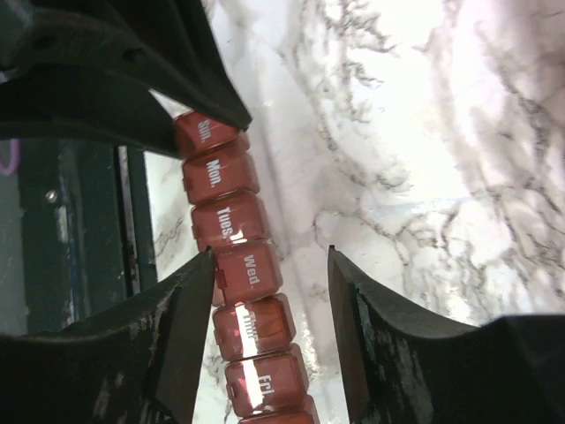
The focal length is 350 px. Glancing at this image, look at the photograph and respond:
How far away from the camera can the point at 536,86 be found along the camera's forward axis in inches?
8.89

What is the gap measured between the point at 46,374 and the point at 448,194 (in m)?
0.241

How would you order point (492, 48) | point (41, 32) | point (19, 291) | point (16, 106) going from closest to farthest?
point (41, 32), point (16, 106), point (492, 48), point (19, 291)

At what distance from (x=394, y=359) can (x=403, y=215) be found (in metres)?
0.195

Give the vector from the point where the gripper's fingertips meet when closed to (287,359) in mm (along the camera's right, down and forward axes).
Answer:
(7, 49, 13)

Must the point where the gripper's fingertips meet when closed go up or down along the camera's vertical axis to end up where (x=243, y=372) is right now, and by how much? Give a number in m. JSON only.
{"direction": "down", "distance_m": 0.055}

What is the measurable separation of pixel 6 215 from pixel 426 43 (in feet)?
1.430

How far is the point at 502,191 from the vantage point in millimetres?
227

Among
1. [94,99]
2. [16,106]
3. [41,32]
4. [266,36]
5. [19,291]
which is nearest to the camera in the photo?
[41,32]

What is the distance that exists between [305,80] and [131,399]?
25.7cm

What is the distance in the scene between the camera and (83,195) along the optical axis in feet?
1.109

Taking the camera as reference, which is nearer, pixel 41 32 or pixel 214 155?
pixel 41 32

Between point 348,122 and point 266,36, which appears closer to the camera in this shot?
point 348,122

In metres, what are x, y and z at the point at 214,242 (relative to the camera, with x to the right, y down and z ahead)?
(-0.038, 0.015, 0.186)

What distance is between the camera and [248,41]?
0.296 m

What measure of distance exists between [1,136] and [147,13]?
81 mm

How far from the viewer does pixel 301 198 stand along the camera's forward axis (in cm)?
27.0

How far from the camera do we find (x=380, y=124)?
255 millimetres

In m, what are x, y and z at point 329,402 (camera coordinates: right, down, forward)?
(0.033, 0.137, 0.250)

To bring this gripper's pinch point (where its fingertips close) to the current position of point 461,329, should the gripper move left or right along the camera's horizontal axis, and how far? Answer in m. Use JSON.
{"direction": "right", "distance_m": 0.041}

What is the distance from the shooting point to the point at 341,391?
248 millimetres

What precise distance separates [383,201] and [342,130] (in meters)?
0.063

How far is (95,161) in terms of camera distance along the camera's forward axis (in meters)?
0.338

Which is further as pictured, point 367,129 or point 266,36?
point 266,36

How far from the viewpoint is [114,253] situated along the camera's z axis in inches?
12.74

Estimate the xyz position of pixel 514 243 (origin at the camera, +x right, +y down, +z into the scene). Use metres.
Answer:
(0.149, 0.019, 0.222)

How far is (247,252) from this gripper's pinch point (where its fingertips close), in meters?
0.033
